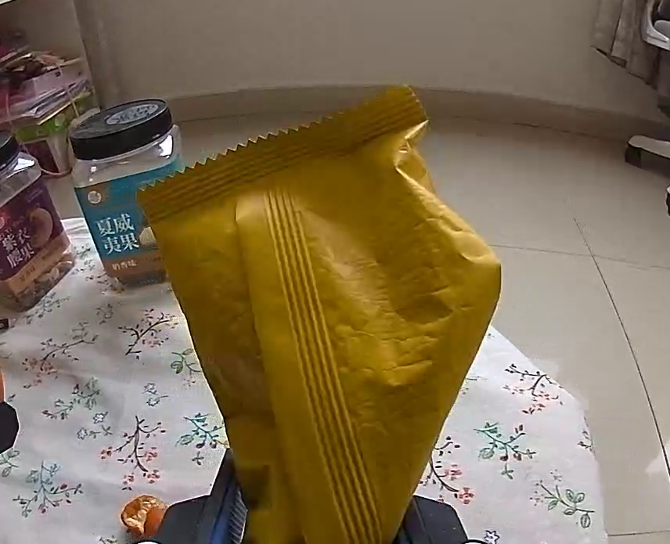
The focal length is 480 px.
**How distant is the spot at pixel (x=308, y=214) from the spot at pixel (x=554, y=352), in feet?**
2.3 ft

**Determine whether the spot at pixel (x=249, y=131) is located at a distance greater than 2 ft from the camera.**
yes

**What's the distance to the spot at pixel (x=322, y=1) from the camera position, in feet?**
4.4 ft

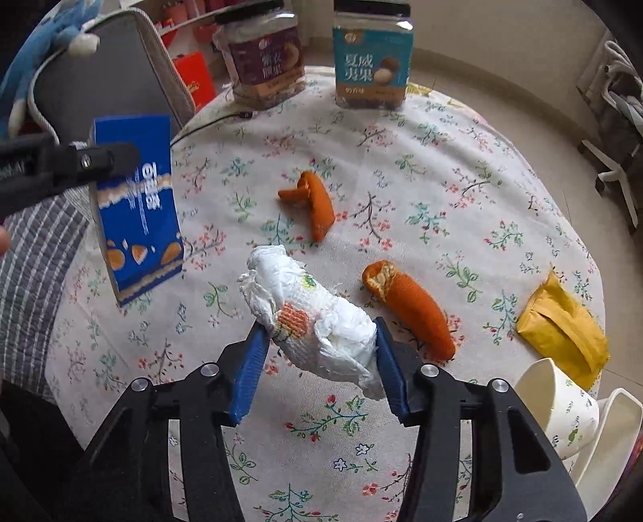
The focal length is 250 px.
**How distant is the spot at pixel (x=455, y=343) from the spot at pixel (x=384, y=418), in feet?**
0.2 ft

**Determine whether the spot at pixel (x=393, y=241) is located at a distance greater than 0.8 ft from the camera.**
no

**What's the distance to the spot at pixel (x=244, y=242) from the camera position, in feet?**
0.7 ft

